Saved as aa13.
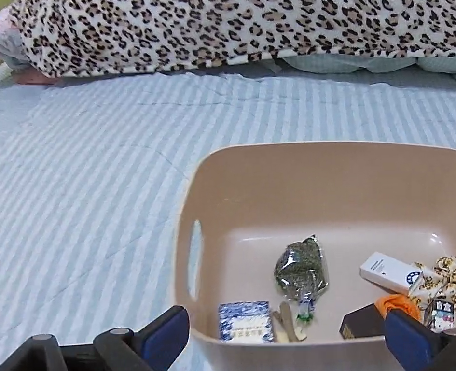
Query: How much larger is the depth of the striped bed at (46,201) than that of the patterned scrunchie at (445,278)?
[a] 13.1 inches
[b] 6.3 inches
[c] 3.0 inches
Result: [b] 6.3 inches
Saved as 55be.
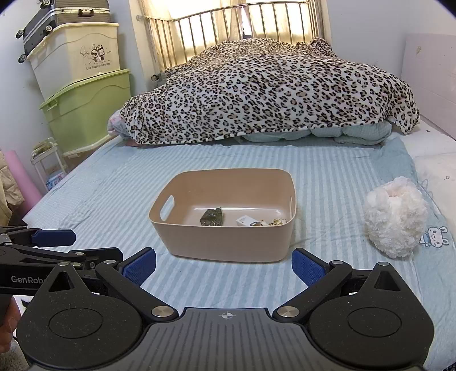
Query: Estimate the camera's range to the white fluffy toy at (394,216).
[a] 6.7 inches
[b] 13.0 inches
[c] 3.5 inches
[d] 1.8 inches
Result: [b] 13.0 inches
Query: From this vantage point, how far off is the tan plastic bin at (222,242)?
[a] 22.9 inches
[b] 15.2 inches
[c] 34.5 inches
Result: [b] 15.2 inches
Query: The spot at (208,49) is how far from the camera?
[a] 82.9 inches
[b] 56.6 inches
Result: [b] 56.6 inches
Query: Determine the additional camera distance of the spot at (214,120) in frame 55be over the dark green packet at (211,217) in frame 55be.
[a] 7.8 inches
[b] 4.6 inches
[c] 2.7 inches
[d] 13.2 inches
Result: [d] 13.2 inches
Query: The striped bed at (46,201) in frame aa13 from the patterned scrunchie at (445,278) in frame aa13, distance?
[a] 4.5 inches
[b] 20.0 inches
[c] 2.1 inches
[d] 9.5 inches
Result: [b] 20.0 inches
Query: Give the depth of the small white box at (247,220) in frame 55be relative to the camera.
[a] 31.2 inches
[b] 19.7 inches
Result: [b] 19.7 inches
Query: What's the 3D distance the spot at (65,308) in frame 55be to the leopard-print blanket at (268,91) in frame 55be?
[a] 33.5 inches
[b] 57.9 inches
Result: [a] 33.5 inches
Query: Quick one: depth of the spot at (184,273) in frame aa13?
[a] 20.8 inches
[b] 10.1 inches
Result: [b] 10.1 inches
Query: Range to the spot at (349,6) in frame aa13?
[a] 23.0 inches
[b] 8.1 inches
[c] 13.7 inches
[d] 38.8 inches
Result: [a] 23.0 inches
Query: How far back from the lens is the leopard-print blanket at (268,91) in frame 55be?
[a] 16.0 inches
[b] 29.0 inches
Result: [b] 29.0 inches
